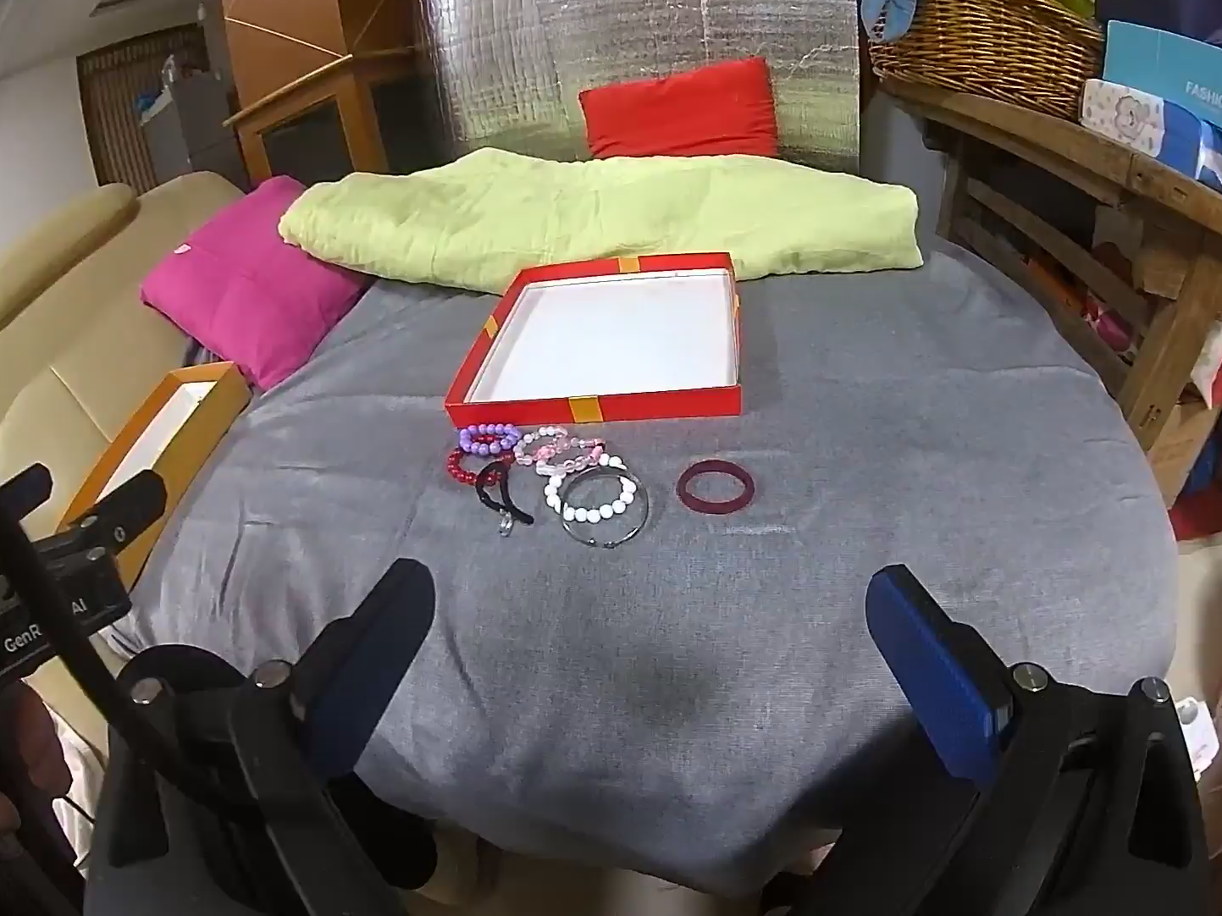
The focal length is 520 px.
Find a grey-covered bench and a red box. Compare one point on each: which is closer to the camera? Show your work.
Grey-covered bench: at (850, 460), depth ≈ 37.3 cm
Red box: at (609, 400), depth ≈ 42.2 cm
Compare the depths: 37.3 < 42.2
Answer: grey-covered bench
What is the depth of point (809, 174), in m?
0.629
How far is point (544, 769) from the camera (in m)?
0.238
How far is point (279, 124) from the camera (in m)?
0.861
